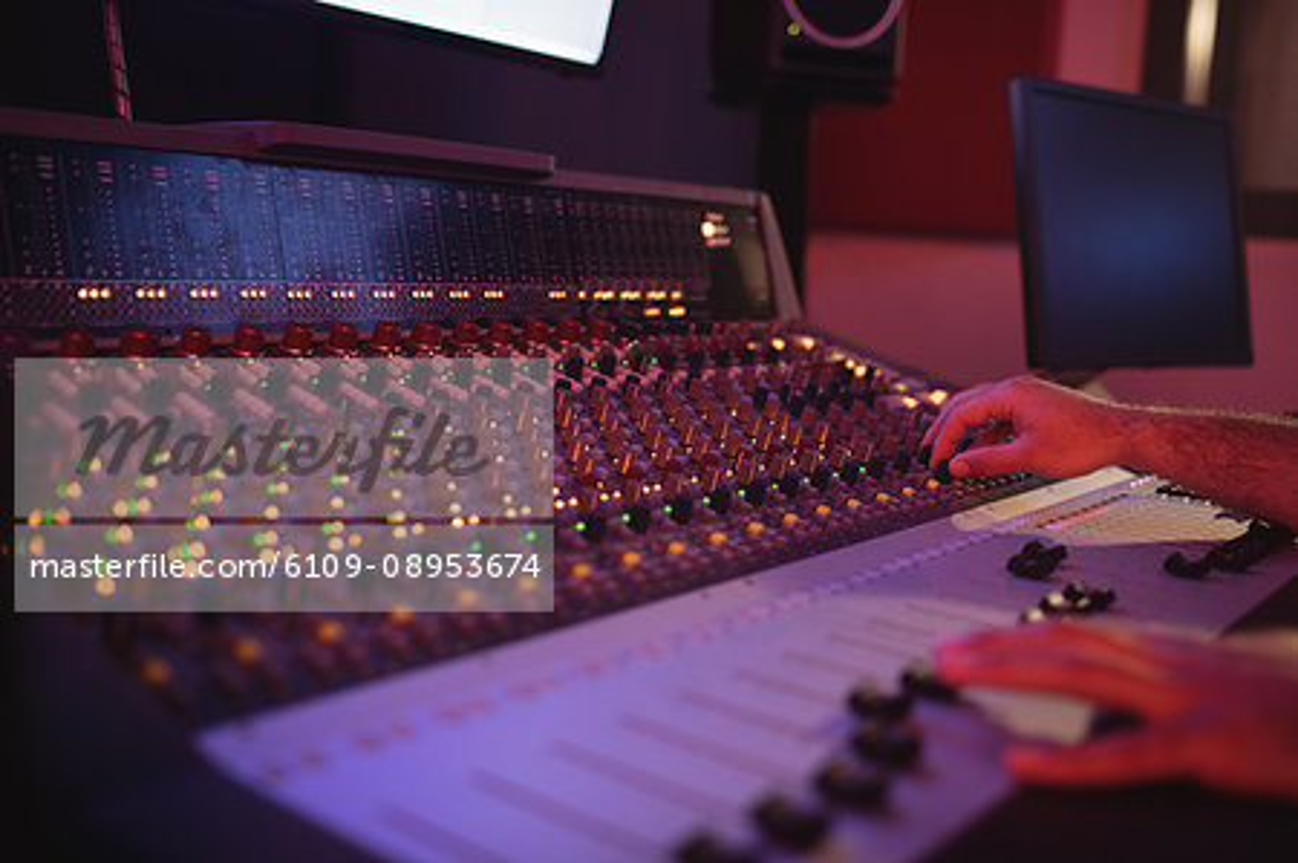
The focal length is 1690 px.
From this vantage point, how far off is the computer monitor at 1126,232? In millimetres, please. 2089
